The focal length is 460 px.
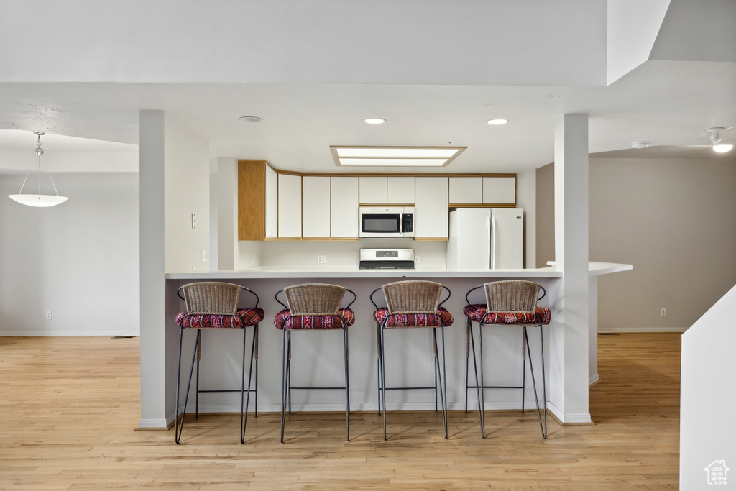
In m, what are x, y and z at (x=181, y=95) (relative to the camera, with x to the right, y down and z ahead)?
(-1.10, -0.88, 2.72)

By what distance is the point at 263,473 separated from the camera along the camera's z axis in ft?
8.01

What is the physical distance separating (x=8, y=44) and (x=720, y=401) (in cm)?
357

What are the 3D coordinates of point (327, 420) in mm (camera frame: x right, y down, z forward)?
(-279, 1199, 3174)

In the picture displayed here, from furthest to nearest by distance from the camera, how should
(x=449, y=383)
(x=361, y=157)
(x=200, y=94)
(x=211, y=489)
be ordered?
(x=361, y=157) > (x=449, y=383) > (x=200, y=94) > (x=211, y=489)

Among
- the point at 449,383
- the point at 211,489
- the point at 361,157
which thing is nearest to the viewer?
the point at 211,489

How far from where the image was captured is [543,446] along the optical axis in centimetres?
278

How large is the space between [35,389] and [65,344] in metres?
1.82

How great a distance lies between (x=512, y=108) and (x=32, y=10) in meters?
2.81

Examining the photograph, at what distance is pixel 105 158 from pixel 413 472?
528 centimetres

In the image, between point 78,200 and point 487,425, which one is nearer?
point 487,425

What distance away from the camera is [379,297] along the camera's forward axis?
3340 mm

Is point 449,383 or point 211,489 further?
point 449,383

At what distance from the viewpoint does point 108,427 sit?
306cm

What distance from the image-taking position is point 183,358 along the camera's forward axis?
3285mm

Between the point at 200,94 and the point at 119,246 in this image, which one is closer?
the point at 200,94

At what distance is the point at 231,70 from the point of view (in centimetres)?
251

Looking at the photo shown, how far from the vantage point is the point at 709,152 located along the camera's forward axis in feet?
17.8

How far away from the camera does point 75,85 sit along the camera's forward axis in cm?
256

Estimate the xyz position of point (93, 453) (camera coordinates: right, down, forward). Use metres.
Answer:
(-1.59, 1.21, 2.68)

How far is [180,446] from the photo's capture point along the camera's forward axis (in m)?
2.78

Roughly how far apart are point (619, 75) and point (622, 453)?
2.12m

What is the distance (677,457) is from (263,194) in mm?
4136
